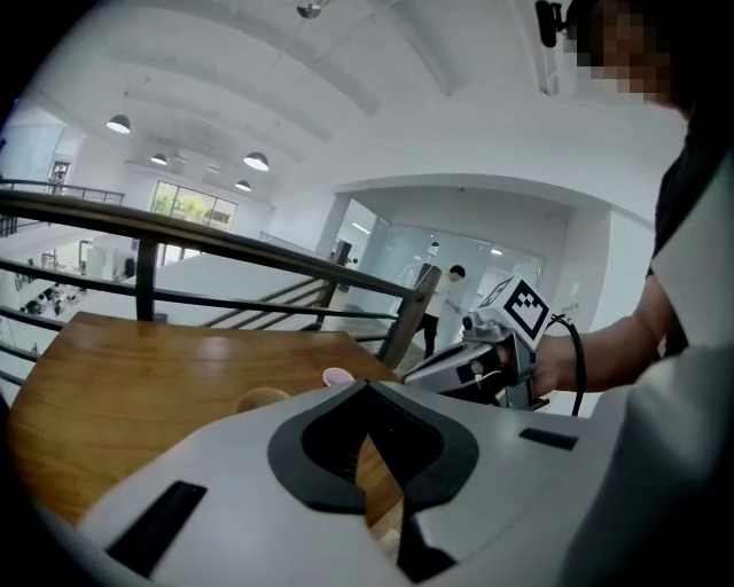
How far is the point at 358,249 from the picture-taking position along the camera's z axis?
13.809 ft

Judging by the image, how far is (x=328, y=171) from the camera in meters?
2.788

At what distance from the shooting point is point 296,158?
389.4 centimetres

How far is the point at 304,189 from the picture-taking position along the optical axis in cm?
336.6

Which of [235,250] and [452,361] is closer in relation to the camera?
[452,361]

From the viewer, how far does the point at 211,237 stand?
0.390 meters

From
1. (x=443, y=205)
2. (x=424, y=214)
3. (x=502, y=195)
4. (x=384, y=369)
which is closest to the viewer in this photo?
(x=384, y=369)

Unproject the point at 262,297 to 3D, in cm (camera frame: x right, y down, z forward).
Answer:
(-123.9, 0.3, 190.0)

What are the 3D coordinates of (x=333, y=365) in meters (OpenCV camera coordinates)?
(-0.105, 0.218, 0.531)

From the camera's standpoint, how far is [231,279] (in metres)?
1.592

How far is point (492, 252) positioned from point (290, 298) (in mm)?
3343

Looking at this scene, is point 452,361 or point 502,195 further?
point 502,195

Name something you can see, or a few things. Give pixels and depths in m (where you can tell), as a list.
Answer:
- cup [338,375]: 0.388 m
- bowl [262,399]

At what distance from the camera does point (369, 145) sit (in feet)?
6.917

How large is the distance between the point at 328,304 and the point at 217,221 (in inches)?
215.21

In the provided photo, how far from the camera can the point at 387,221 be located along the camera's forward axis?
4126 mm

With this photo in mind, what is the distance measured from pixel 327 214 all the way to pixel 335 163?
974 millimetres

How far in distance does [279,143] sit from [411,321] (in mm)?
5164
